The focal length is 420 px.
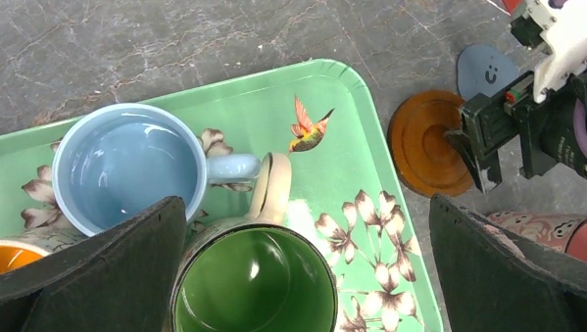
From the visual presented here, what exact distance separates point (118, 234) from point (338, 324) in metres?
0.32

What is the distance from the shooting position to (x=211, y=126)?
1.207 feet

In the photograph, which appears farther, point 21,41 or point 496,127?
point 21,41

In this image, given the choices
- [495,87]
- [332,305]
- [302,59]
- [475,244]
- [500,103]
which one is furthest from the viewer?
[495,87]

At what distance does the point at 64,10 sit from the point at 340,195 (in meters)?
0.28

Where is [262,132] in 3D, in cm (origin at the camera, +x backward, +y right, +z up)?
(-37.9, -2.8, 3.0)

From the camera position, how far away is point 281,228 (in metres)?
0.26

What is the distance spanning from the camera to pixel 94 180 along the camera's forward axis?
332mm

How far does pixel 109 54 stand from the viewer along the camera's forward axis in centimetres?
35.5

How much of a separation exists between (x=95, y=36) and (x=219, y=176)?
0.17 meters

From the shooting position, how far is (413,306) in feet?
1.32

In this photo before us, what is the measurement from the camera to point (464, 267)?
11.3cm

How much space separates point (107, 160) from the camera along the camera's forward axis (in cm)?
33.9

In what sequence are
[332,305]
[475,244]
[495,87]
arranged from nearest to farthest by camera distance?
[475,244]
[332,305]
[495,87]

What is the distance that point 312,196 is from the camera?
0.39 metres

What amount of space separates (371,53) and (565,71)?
17.9 centimetres

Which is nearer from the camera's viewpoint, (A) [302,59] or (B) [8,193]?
(B) [8,193]

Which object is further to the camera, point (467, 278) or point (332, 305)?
point (332, 305)

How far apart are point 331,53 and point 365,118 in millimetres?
71

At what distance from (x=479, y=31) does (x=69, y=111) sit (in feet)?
1.35

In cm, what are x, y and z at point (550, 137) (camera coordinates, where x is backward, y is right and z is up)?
(-30.6, 19.2, 2.1)

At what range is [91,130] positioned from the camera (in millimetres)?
280

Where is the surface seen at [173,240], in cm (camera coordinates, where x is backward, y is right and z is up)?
(-13.7, -3.8, -2.4)
